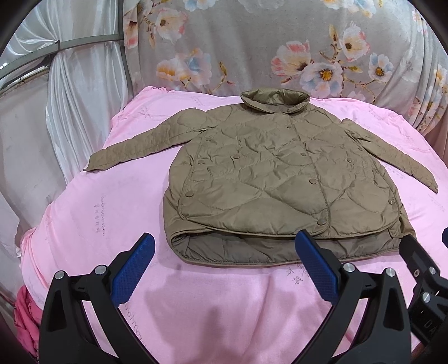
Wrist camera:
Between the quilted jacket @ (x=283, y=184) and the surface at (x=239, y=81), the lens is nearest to the quilted jacket @ (x=283, y=184).
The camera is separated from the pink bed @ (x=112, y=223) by 27.0 centimetres.
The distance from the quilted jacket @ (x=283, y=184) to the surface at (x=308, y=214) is 6.9 centimetres.
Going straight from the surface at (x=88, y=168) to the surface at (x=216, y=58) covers 64.8 centimetres.
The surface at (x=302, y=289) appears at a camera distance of 16.4 centimetres.
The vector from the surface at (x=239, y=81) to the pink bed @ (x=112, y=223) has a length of 73.2 centimetres.
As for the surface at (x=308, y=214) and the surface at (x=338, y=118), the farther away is the surface at (x=338, y=118).
